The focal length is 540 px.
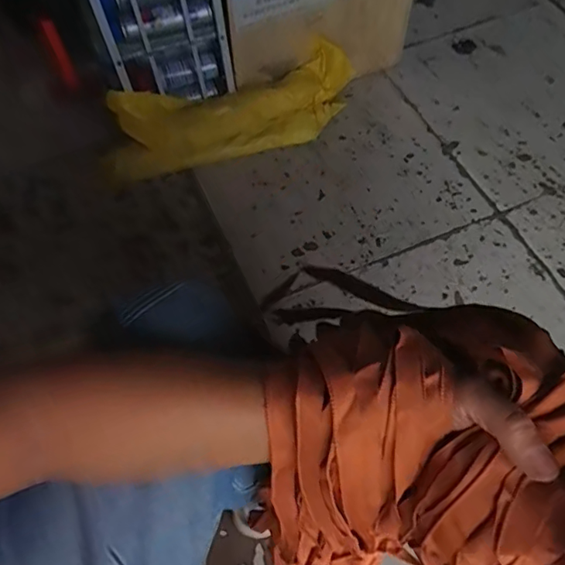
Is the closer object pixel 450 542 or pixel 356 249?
pixel 450 542

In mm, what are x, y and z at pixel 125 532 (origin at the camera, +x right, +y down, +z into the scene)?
(-103, 165, 359)

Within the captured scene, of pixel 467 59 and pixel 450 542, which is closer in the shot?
pixel 450 542

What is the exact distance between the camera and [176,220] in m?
1.087

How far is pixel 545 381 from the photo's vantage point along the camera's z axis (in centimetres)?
28.7

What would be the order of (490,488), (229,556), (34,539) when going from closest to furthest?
(490,488), (34,539), (229,556)

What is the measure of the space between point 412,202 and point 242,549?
68.0 cm

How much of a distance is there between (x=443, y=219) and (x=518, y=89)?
394 millimetres

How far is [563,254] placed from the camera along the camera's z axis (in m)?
0.990

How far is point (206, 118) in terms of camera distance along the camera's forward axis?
3.514ft

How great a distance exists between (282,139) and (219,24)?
10.05 inches

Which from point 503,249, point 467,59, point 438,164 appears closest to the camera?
point 503,249

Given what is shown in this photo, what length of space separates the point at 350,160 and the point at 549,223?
0.400 m

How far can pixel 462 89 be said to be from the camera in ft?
3.930

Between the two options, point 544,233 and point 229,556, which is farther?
point 544,233

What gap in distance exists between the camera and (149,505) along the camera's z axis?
359 millimetres

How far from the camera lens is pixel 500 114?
1148mm

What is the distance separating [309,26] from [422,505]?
967 mm

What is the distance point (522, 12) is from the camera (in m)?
1.323

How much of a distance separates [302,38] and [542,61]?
0.574 meters

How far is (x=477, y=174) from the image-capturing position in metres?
1.086

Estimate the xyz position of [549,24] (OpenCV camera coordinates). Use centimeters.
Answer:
(64.3, -62.0, 130.8)

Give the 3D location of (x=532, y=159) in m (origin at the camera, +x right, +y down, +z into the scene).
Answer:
(0.503, -0.248, 1.094)
